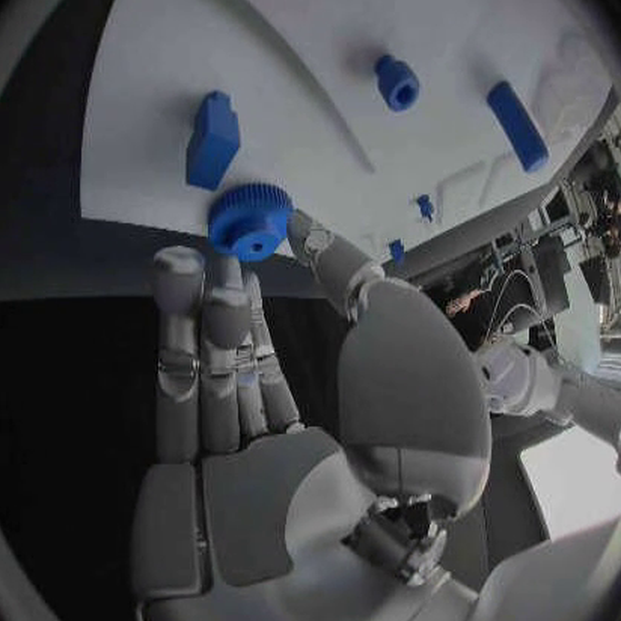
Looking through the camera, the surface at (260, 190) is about 0.11 m away.
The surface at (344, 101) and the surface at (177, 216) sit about 0.11 m from each other.
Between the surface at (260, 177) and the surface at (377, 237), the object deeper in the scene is the surface at (377, 237).
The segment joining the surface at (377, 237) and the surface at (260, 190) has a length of 0.18 m.
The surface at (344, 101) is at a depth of 0.06 m.
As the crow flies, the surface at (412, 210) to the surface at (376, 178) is 0.09 m.
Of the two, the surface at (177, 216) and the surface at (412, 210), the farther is the surface at (412, 210).
